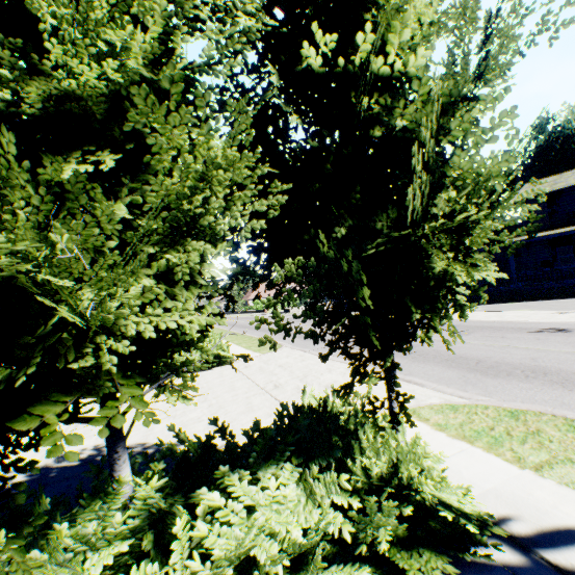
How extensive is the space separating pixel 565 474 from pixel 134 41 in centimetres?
620

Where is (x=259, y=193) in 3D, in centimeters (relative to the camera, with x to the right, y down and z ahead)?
(-28, -95, 349)

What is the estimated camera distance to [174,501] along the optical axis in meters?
3.18

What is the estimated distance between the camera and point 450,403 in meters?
6.56

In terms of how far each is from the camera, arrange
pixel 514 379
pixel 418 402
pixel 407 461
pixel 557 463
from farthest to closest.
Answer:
pixel 514 379
pixel 418 402
pixel 557 463
pixel 407 461

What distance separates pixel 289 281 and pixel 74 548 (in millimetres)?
3619

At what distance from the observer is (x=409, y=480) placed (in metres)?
3.26

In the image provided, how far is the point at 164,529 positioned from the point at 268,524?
0.94 meters

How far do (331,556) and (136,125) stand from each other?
149 inches

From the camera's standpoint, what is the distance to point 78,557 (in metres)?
2.59

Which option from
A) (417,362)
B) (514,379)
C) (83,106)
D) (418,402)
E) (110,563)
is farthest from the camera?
(417,362)

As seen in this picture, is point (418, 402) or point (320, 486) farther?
point (418, 402)

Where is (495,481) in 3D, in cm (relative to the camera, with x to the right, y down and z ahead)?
(261, 244, 393)

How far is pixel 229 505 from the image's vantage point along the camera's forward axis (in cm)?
275

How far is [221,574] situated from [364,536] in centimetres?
132

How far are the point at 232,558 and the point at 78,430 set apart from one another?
8682 millimetres

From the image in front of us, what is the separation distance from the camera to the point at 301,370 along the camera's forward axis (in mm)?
11811

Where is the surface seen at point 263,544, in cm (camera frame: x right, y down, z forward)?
(-19, 215, 270)

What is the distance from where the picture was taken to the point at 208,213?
2.63 meters

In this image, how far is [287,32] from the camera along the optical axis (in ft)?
10.6

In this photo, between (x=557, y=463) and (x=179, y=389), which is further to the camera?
(x=557, y=463)

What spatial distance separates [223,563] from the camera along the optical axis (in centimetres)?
243

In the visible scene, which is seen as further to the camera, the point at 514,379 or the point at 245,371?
the point at 245,371
